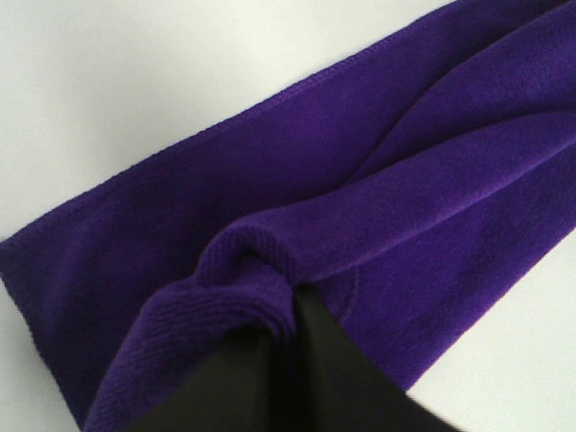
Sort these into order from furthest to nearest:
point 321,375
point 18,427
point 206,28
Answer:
1. point 206,28
2. point 18,427
3. point 321,375

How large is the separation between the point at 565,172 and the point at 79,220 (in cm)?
20.9

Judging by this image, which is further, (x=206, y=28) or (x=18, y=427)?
(x=206, y=28)

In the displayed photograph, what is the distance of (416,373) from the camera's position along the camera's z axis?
0.637ft

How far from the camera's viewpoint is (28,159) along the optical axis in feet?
0.588

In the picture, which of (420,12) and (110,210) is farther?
(420,12)

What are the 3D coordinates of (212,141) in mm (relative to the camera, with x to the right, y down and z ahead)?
(-31, -31, 191)

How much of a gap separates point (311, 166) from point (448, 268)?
0.236 feet

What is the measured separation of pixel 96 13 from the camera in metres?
0.192

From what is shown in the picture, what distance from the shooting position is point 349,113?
0.203 meters

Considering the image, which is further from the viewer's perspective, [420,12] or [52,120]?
[420,12]

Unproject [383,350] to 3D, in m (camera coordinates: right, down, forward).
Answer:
(0.038, 0.053, 0.190)

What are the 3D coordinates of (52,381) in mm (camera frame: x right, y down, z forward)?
(-84, 59, 170)

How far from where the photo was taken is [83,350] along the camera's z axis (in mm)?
172

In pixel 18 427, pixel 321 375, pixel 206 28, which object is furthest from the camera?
pixel 206 28

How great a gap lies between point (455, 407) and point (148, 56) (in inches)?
7.59

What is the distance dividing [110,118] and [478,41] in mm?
169

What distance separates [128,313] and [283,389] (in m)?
0.095

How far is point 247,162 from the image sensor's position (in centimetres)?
19.2

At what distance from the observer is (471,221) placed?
0.665 feet

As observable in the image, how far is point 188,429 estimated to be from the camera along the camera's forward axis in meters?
0.063

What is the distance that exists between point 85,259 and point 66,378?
0.140 ft

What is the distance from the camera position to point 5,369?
6.61 inches
